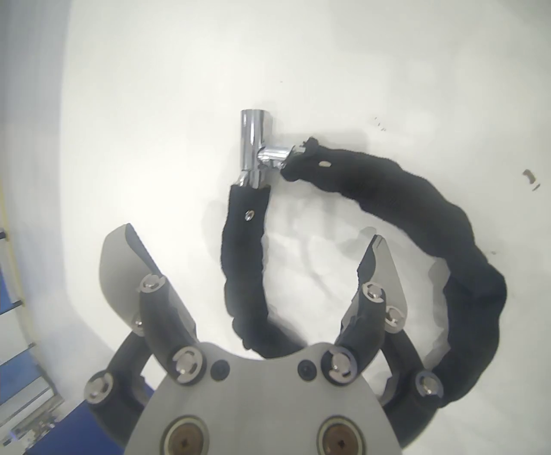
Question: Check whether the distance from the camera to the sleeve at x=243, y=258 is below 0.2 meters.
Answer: Yes

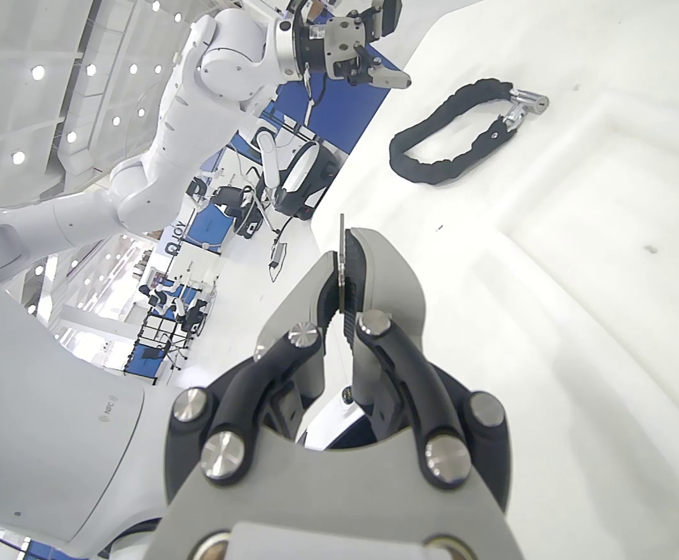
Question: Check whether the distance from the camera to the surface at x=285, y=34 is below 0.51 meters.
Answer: Yes

